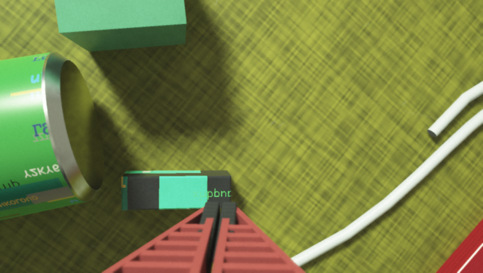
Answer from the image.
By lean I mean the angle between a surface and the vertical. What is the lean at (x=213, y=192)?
90°
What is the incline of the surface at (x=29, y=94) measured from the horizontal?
26°
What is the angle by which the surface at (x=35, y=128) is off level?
2°
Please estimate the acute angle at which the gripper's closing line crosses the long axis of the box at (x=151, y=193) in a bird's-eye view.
1°
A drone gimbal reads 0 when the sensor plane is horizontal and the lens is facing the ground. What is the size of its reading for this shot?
10°
